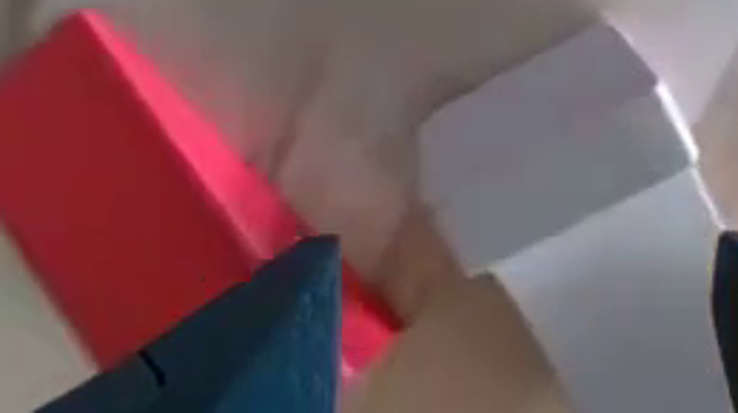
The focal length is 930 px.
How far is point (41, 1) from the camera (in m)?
0.121
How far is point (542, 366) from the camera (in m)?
0.143
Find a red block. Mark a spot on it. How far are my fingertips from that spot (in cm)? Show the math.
Where the fingertips would meet: pixel (541, 271), depth ≈ 10.9 cm
Red block: pixel (143, 220), depth ≈ 11.9 cm
Forward = object depth - fingertip depth = 11.9 - 10.9 = 1.0 cm
Right of the fingertips ≈ -5.0 cm
Down from the fingertips ≈ -0.5 cm
Straight-line distance = sqrt(forward^2 + right^2 + down^2) = sqrt(1.0^2 + (-5.0)^2 + (-0.5)^2) = 5.1 cm
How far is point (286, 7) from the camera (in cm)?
12.3
